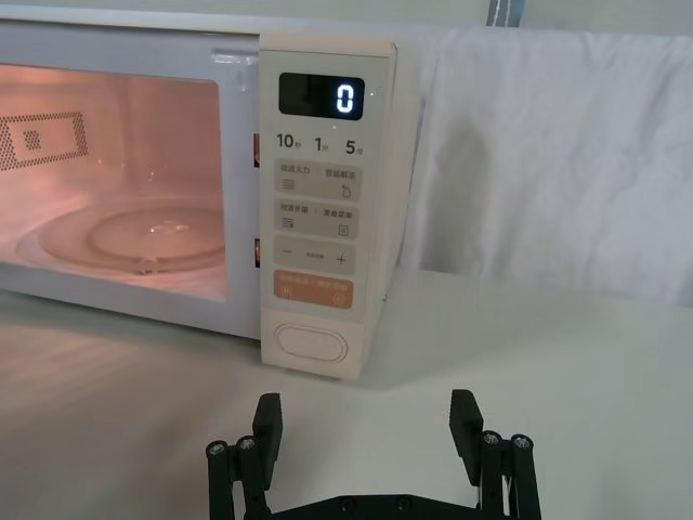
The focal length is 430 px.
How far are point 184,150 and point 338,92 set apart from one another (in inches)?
16.57

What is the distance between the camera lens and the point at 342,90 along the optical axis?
9.83 inches

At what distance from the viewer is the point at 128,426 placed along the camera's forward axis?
0.292 meters

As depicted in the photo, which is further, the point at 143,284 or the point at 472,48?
the point at 472,48

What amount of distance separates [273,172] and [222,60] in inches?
2.87

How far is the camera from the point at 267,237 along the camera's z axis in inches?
11.70

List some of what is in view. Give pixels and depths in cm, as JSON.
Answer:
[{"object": "black display", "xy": [323, 96], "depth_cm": 25.3}, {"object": "orange key", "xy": [314, 289], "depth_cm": 30.5}, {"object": "wide cream button", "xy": [312, 345], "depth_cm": 32.6}]

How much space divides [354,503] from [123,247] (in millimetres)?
403

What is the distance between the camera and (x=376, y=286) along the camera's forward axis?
329 mm

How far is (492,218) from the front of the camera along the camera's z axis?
0.609 metres

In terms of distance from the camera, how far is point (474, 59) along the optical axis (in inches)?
21.21

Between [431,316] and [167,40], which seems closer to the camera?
[167,40]

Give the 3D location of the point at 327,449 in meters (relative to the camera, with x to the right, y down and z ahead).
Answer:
(-0.012, 0.126, 0.288)

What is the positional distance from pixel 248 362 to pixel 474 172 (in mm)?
404

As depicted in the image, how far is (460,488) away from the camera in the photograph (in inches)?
10.58

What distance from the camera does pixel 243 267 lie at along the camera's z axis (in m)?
0.312

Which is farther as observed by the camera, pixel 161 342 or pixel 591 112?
pixel 591 112

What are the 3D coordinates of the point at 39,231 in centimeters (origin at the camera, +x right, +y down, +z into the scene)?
(-34.0, -3.5, 47.0)
